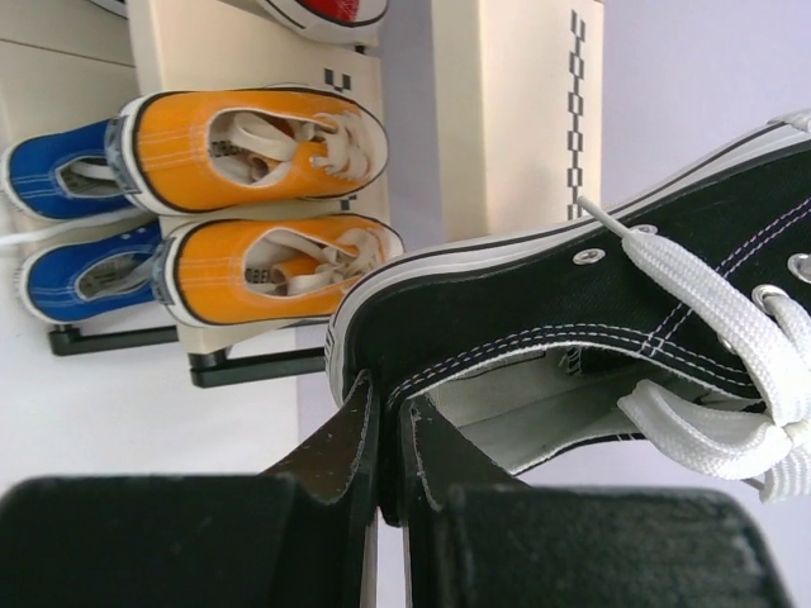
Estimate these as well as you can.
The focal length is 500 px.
Query: Could you tell me the width of the sneaker seen at <186, 152>?
Result: 6.5 centimetres
Query: Can you tell how far the sneaker seen at <186, 152> is from the camera?
Result: 23.6 centimetres
